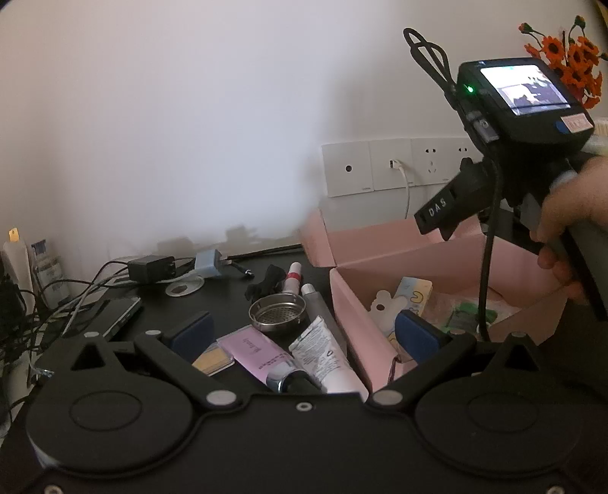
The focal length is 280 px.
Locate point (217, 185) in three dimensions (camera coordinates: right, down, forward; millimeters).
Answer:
(-142, -102, 441)

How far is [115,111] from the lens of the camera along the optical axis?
0.368 metres

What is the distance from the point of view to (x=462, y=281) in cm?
25.3

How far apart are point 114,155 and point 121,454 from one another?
0.503 meters

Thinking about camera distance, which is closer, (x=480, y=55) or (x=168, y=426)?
(x=168, y=426)

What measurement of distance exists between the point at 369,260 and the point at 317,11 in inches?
17.77

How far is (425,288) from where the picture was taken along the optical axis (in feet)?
0.755

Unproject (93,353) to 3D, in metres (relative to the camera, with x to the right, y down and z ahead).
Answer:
(-0.071, 0.036, 0.071)

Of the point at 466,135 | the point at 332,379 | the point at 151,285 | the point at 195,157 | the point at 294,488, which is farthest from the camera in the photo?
the point at 466,135

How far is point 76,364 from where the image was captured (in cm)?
6.0

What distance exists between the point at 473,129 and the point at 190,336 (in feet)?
0.623

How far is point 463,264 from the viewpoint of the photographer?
0.251 metres

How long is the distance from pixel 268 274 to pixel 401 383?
0.229 m

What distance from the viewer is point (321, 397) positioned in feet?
0.204

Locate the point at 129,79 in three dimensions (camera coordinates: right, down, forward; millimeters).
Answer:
(-301, -289, 356)

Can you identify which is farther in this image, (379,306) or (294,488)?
(379,306)

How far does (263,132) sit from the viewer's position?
42.9 centimetres

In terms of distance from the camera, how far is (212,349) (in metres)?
0.228

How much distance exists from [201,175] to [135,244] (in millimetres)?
173

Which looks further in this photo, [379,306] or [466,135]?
[466,135]

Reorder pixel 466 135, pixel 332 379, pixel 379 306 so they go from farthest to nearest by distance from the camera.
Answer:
1. pixel 466 135
2. pixel 379 306
3. pixel 332 379

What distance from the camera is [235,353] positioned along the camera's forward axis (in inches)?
8.46

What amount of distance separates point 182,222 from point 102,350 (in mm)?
411
